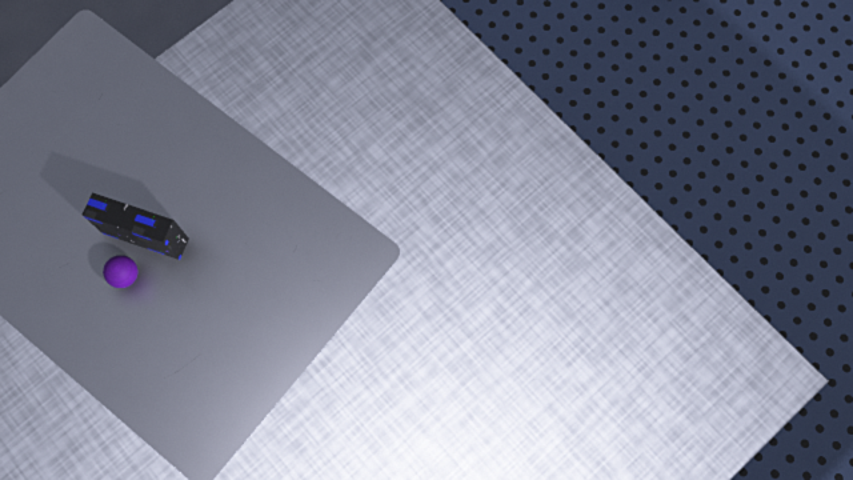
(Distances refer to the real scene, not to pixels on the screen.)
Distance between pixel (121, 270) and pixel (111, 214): 6.8 centimetres
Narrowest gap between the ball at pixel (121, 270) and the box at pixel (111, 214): 2.0 centimetres
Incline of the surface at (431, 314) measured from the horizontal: 0 degrees
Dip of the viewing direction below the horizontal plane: 73 degrees
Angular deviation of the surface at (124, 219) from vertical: 89 degrees
